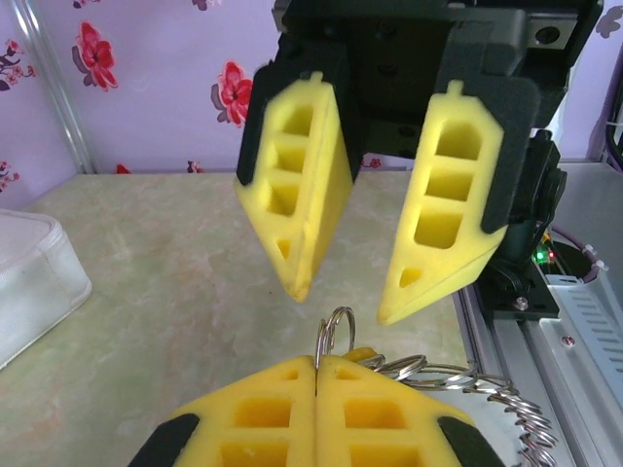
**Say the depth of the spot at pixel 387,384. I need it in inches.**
Around 2.9 inches.

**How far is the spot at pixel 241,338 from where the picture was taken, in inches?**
I'd estimate 14.8 inches.

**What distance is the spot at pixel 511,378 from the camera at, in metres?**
Depth: 0.315 metres.

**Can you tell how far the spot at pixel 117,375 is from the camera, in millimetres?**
The spot at pixel 117,375 sits about 348 millimetres away.

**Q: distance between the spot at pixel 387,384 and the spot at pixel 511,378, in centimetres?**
That's roughly 29.9 centimetres.

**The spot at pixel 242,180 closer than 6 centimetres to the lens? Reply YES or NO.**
NO

